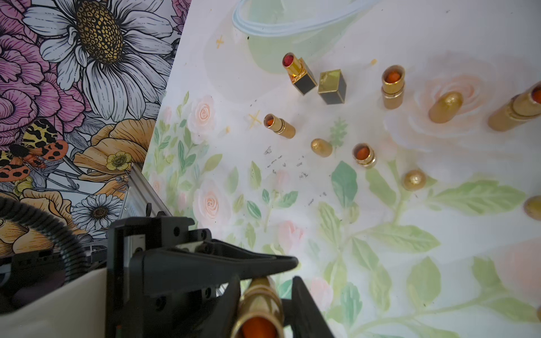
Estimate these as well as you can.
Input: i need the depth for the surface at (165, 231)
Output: I'd say 13.2 cm.
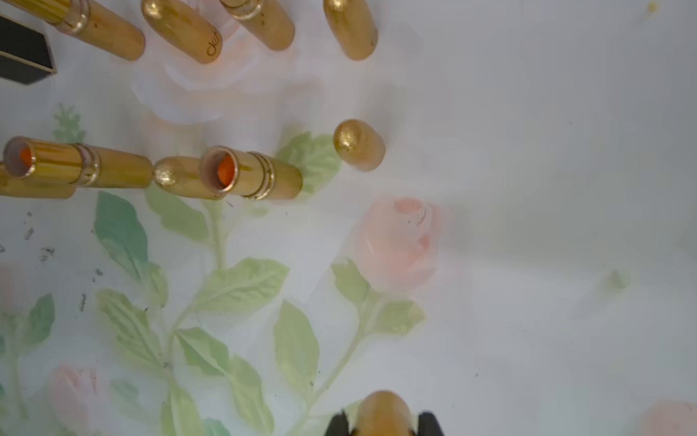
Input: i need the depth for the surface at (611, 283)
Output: I'd say 15.2 cm.
